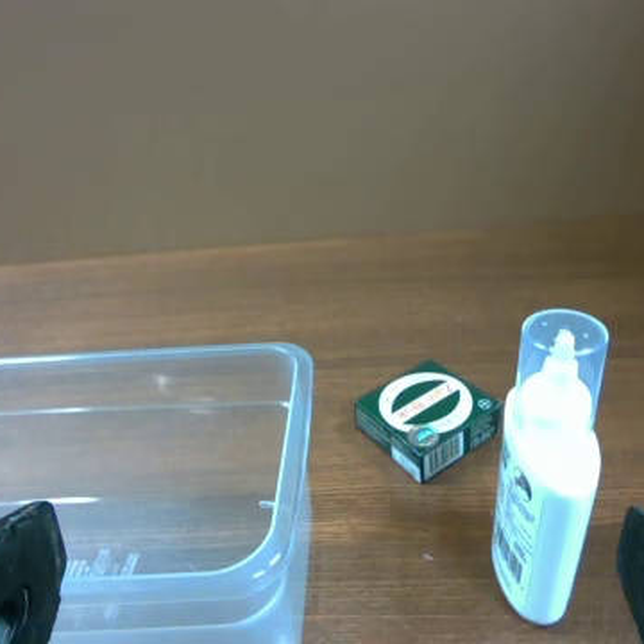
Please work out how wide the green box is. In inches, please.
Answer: 2.6
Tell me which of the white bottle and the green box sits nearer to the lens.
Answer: white bottle
